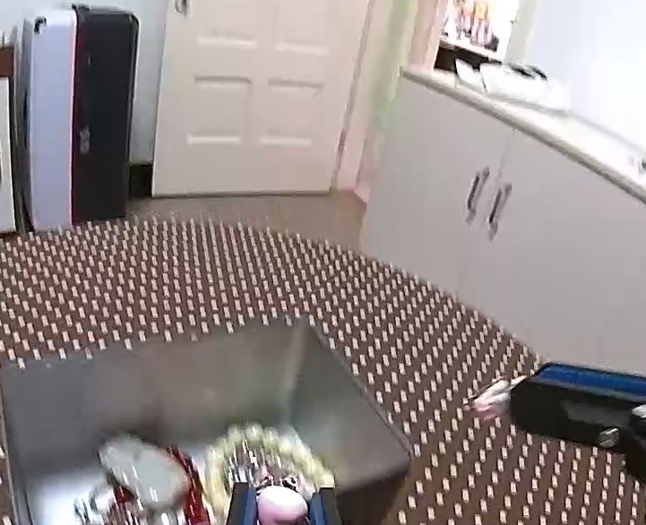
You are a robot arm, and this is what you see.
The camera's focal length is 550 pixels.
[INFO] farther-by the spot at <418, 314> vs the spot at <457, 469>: 13.2 cm
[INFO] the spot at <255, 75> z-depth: 211.1 cm
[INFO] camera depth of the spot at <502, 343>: 40.5 cm
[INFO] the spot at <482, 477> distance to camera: 28.0 cm
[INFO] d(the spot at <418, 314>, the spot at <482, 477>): 15.7 cm
